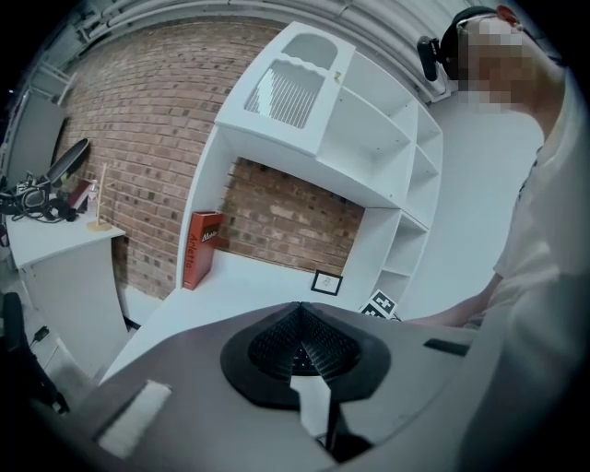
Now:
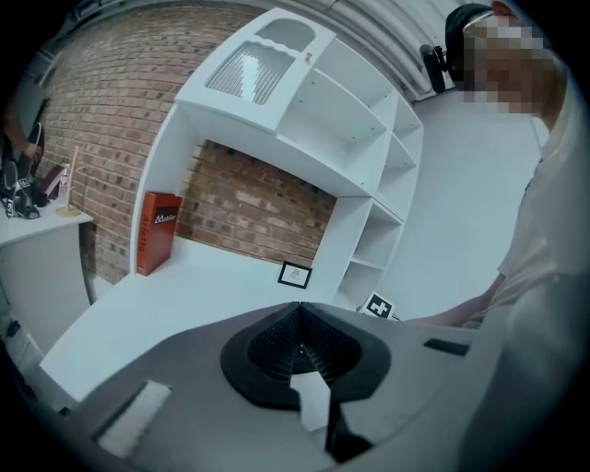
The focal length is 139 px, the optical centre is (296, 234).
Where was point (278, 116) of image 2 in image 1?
[318, 140]
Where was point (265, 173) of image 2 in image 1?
[297, 187]
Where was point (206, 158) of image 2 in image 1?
[240, 174]
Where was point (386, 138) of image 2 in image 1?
[411, 151]
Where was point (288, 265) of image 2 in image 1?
[320, 273]
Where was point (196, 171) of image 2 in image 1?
[231, 188]
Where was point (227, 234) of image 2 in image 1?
[262, 246]
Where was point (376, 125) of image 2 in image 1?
[401, 138]
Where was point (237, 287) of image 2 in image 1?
[276, 296]
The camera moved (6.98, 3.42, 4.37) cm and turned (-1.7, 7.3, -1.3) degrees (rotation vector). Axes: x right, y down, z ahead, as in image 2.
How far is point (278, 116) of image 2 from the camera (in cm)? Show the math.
Match in image 1: (318, 140)
Lens distortion: too large to triangulate
Depth ~ 30.2 cm
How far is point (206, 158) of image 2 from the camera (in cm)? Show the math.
Match in image 1: (240, 174)
Lens distortion: too large to triangulate
Depth ~ 52.0 cm
